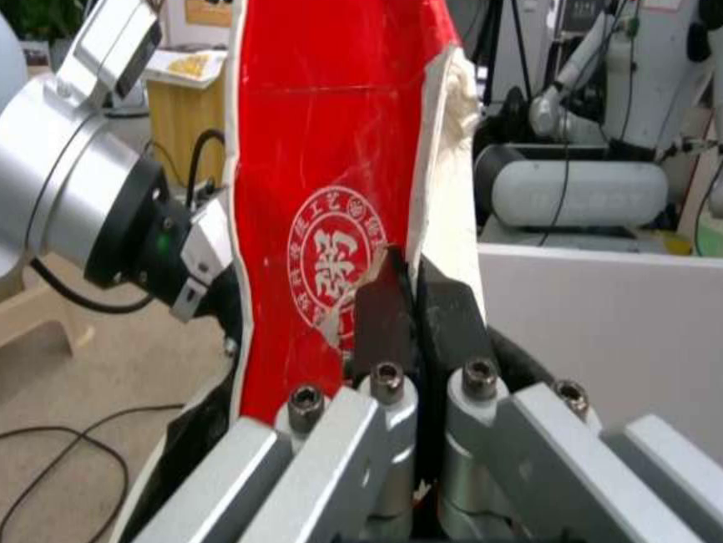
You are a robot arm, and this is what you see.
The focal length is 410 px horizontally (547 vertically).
> Which sits closer to the camera, the surface at (x=325, y=22) or the surface at (x=628, y=181), in this frame?
The surface at (x=325, y=22).
> what is distance of the surface at (x=28, y=345) to the camera
103.5 centimeters.
> Tell me whether the surface at (x=598, y=199) is closer to the camera than the surface at (x=309, y=161).
Nope.
> how far the surface at (x=325, y=22) from the surface at (x=598, y=199)
116.9 centimeters.
> What's the range from the camera to the surface at (x=625, y=3)?
111.4 centimeters.
> Tell me how far into the scene the surface at (x=170, y=361) sits, measured from the camera.
104.4 centimeters.
> I need the actual distance from the surface at (x=309, y=161) to the surface at (x=28, y=345), not the on-screen one.
121.3 centimeters.
